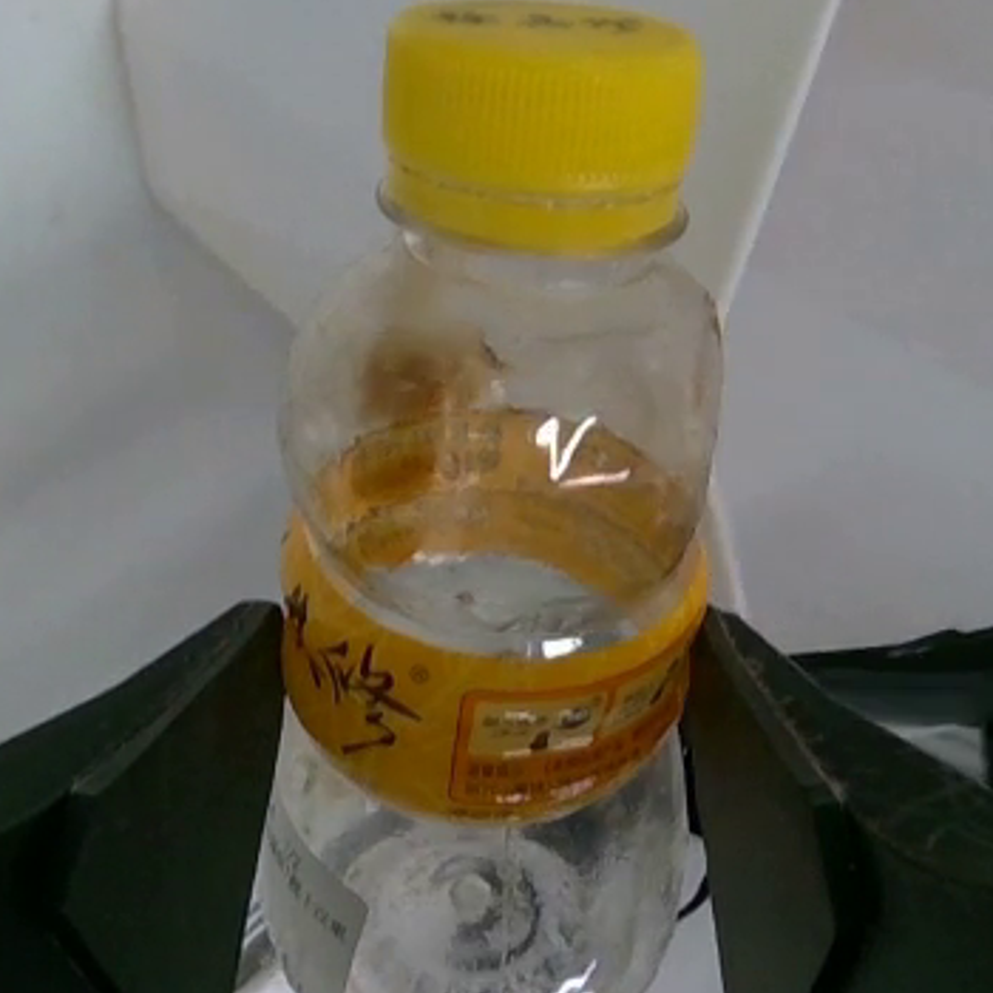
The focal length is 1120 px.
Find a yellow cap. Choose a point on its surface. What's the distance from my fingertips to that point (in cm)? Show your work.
Where the fingertips would meet: pixel (486, 630), depth ~ 14.9 cm
Yellow cap: pixel (537, 117), depth ~ 10.7 cm
Forward = object depth - fingertip depth = 10.7 - 14.9 = -4.2 cm
Right of the fingertips ~ 0.6 cm
Down from the fingertips ~ -5.4 cm
Distance = sqrt(forward**2 + right**2 + down**2) = sqrt((-4.2)**2 + 0.6**2 + (-5.4)**2) = 6.9 cm
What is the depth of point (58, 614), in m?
0.392
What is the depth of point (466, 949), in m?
0.151
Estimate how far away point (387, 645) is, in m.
0.127
